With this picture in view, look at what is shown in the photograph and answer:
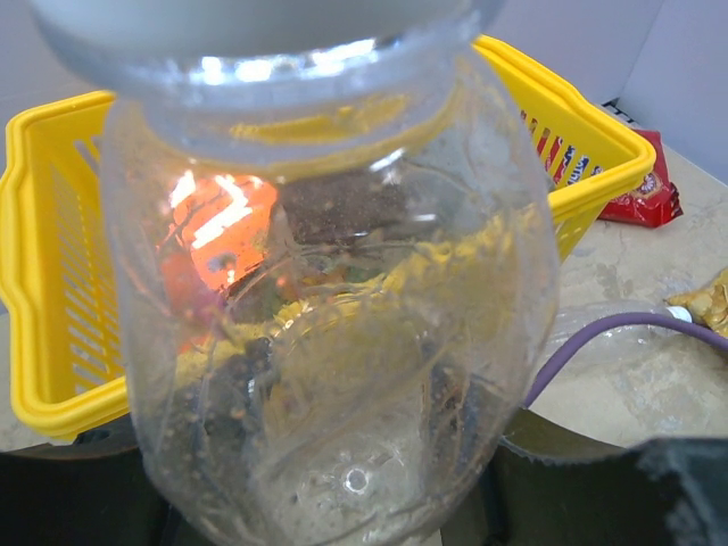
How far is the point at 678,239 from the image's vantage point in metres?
0.596

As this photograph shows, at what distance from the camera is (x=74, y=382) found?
25.7 centimetres

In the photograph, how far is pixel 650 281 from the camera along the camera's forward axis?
0.554 m

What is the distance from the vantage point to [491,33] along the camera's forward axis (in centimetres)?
59.8

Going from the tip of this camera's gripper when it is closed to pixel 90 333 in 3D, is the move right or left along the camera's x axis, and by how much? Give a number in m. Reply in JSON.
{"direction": "left", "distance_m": 0.189}

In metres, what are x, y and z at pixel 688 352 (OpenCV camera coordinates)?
(0.357, 0.085, 0.492)

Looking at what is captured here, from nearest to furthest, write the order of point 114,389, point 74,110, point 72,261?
point 114,389 < point 72,261 < point 74,110

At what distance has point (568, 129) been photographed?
38.3 cm

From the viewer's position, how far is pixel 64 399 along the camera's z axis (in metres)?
0.239

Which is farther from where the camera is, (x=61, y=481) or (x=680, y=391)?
(x=680, y=391)

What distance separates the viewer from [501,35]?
607mm

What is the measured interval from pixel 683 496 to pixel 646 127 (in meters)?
0.950

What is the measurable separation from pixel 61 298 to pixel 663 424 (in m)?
0.542

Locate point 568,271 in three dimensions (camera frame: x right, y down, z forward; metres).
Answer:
(0.252, -0.007, 0.566)

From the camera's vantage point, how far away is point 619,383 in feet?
1.547

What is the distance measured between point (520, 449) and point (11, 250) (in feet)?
1.100

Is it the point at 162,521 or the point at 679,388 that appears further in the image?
the point at 679,388

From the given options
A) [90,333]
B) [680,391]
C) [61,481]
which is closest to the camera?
[61,481]

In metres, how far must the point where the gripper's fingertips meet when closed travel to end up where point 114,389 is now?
0.145

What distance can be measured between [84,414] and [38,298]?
0.312 feet

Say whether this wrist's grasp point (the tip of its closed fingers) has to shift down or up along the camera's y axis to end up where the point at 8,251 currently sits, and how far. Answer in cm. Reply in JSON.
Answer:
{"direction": "up", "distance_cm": 4.0}

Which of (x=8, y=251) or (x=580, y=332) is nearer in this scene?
(x=8, y=251)

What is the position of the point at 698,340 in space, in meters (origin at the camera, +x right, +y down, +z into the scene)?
(0.374, 0.073, 0.500)

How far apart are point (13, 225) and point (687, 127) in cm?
91.3

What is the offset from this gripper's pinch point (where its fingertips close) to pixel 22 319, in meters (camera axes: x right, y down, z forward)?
(-0.190, 0.000, 0.101)

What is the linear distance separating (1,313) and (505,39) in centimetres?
75.3

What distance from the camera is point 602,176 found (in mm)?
311
